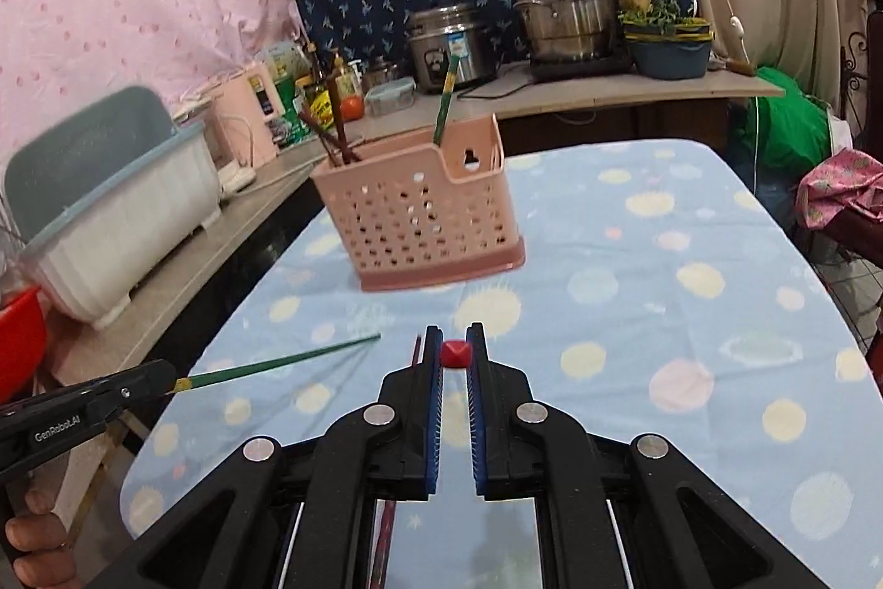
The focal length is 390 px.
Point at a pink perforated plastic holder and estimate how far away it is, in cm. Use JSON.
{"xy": [422, 213], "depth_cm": 36.5}
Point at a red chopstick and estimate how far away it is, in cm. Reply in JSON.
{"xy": [381, 556], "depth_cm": 17.8}
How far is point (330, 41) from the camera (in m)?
1.328
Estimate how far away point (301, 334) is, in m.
0.392
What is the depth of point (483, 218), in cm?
36.6
